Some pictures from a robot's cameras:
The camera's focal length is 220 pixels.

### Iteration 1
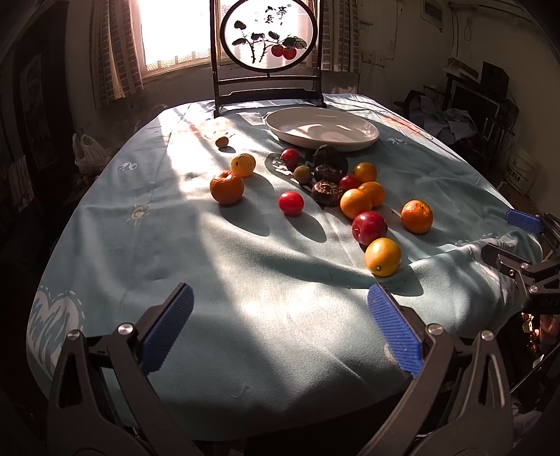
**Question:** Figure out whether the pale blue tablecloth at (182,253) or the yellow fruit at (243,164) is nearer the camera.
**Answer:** The pale blue tablecloth.

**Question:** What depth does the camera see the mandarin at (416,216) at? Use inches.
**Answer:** 9.0in.

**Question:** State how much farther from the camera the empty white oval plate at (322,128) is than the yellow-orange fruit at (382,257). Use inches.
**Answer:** 12.1in.


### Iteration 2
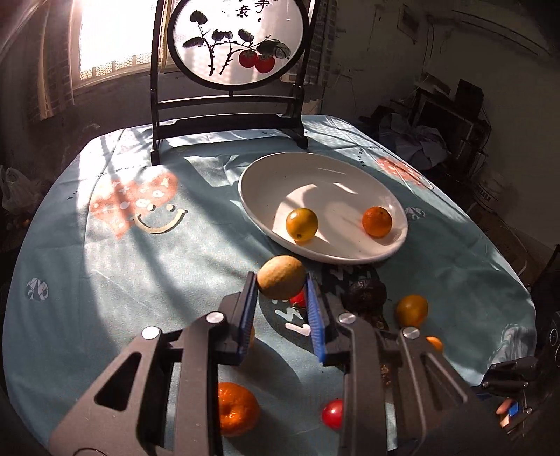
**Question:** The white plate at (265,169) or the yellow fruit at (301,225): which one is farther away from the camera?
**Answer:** The white plate.

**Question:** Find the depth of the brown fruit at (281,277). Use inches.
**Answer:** 4.4in.

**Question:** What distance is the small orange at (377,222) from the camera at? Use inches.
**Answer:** 10.8in.


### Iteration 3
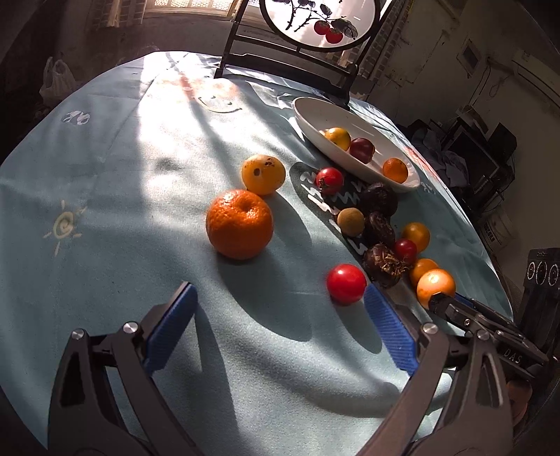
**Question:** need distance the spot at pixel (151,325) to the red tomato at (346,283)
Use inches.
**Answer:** 4.8in.

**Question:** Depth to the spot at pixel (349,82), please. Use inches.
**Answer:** 19.7in.


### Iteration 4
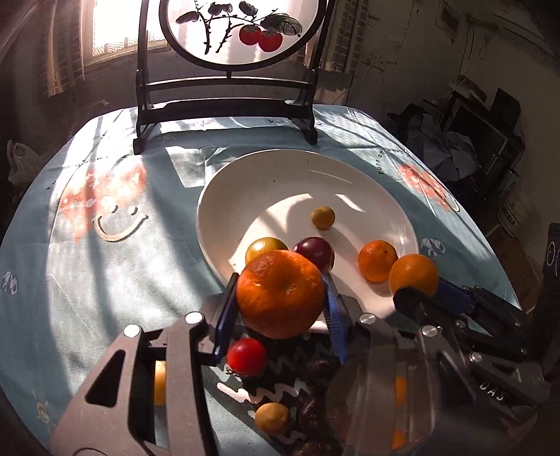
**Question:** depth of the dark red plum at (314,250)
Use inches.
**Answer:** 7.4in.

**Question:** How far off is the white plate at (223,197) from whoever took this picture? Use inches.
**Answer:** 9.5in.

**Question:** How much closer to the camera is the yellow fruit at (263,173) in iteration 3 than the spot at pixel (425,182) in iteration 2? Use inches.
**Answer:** 11.9in.

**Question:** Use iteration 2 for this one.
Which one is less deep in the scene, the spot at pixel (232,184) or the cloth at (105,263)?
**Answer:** The cloth at (105,263).

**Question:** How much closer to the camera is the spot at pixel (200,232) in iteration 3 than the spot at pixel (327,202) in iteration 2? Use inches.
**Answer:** 7.3in.

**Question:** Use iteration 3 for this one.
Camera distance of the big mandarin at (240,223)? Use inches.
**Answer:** 5.0in.

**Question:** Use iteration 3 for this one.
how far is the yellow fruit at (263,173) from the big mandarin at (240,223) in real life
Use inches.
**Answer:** 2.7in.

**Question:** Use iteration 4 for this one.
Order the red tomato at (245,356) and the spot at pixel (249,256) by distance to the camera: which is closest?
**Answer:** The red tomato at (245,356).

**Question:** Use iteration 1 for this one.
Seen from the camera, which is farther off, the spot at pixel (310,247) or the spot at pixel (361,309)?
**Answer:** The spot at pixel (310,247).

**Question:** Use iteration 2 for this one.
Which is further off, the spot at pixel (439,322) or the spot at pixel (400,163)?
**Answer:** The spot at pixel (400,163).

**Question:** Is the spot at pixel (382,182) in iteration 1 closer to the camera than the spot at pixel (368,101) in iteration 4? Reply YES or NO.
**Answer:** YES.

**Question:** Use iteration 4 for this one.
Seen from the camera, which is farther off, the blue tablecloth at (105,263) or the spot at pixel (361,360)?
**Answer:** The blue tablecloth at (105,263).

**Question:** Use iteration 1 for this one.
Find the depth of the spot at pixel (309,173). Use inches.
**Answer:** 12.2in.

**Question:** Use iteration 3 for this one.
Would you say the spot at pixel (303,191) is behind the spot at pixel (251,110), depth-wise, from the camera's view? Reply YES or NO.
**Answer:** NO.

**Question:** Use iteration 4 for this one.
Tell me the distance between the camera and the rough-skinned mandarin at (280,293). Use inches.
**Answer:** 3.6in.

